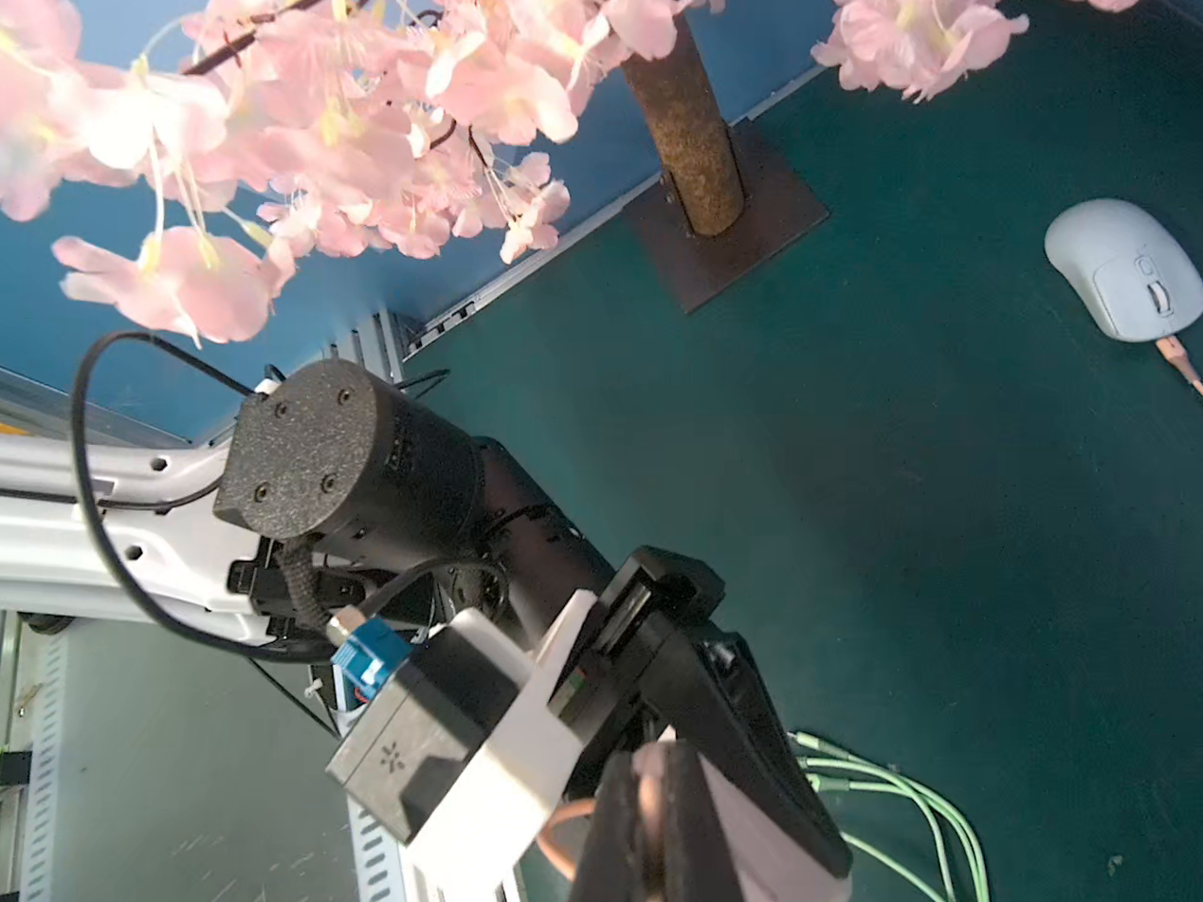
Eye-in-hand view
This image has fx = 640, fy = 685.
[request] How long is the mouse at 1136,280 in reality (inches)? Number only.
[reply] 4.0
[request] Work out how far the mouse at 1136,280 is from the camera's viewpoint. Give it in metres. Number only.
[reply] 0.409
